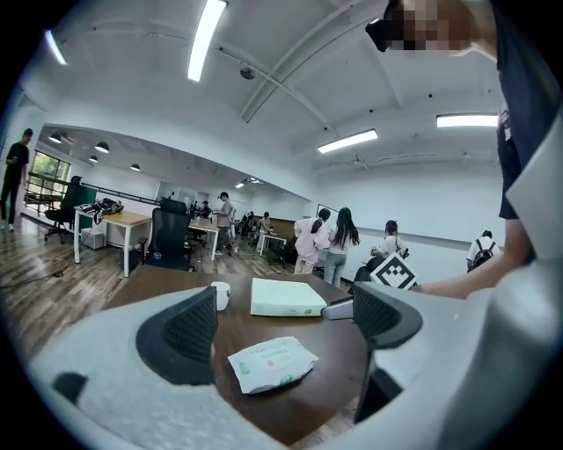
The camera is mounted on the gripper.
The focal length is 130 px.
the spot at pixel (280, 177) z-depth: 3.6 m
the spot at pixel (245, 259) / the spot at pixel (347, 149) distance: 4.0 m
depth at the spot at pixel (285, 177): 3.7 m
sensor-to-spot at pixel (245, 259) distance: 3.5 m
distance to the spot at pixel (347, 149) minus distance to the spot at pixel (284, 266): -0.7 m
